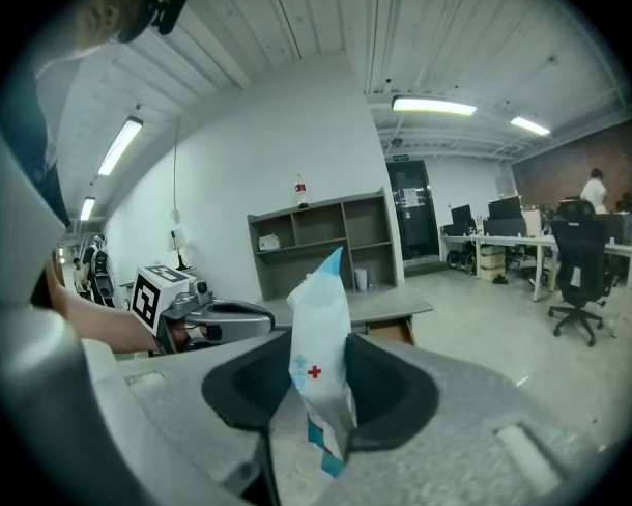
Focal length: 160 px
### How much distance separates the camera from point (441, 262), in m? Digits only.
3.017

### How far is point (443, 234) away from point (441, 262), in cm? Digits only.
66.2

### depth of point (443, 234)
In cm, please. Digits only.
297.6

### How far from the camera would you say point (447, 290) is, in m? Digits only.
1.958

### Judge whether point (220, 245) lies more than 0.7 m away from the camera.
Yes.

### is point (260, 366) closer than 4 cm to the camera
No.

